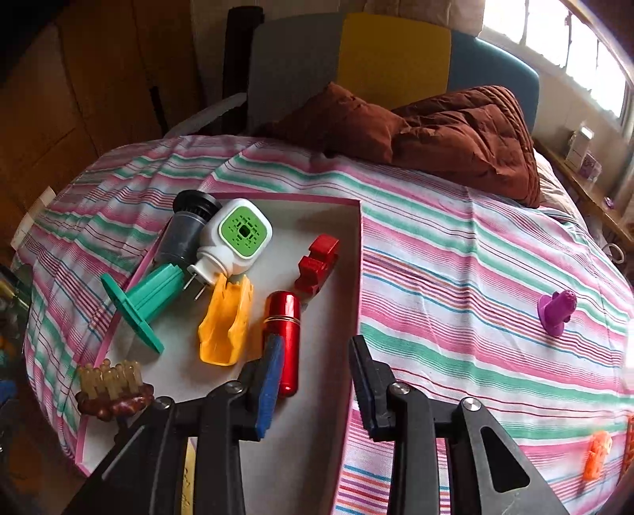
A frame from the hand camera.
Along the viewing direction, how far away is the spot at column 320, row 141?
That's 32.8 cm.
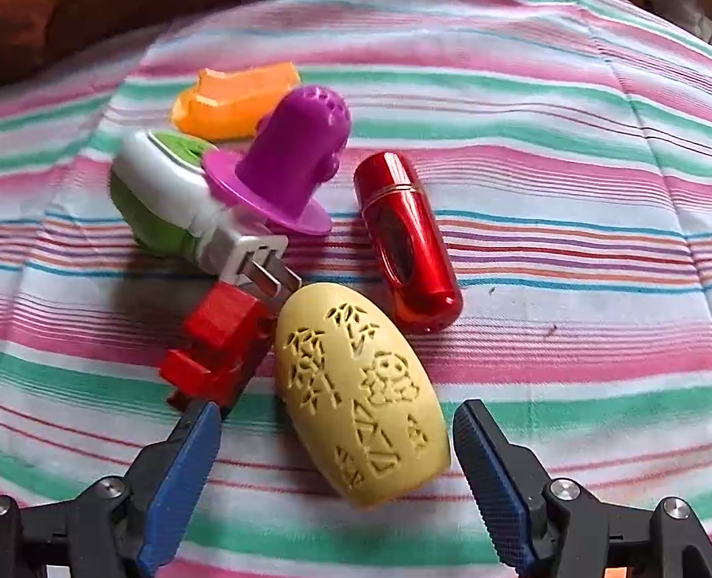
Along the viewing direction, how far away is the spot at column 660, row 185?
That's 17.5 cm.
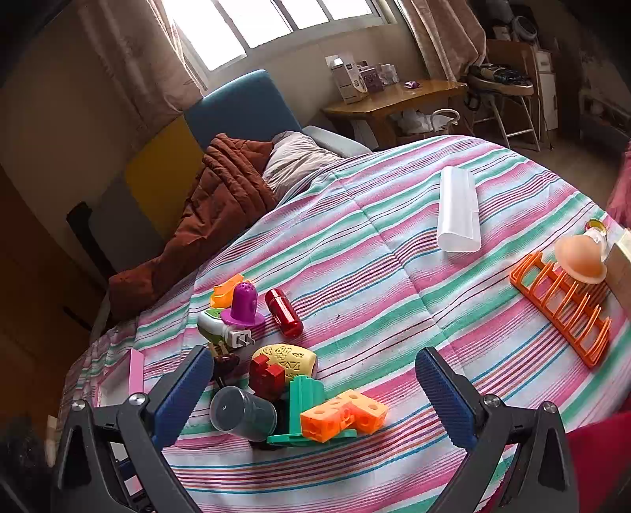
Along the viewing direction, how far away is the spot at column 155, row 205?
That's 84.7 cm.
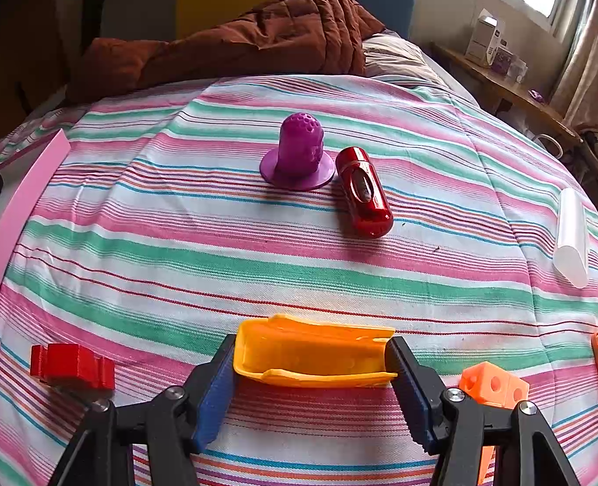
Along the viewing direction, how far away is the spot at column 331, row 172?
That's 20.0 cm.
